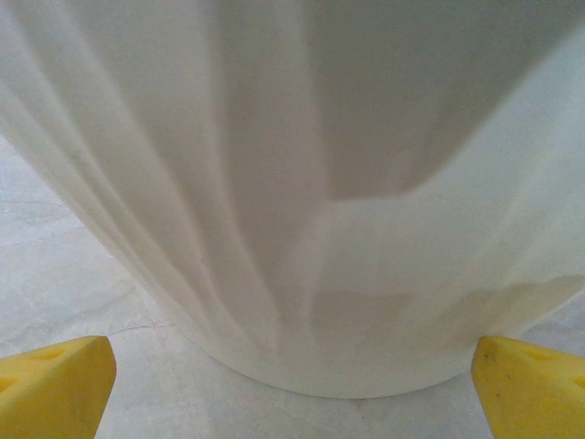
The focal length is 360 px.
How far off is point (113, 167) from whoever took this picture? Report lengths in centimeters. Roughly 6 centimeters from the viewpoint.
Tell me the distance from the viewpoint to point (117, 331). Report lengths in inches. It's roughly 7 inches from the lens.
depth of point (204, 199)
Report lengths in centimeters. Maybe 6 centimeters.
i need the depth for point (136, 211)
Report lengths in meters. Maybe 0.07 meters.
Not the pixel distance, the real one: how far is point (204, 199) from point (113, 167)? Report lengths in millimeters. 18 millimeters or so.
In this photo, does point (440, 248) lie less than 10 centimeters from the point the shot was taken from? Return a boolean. True
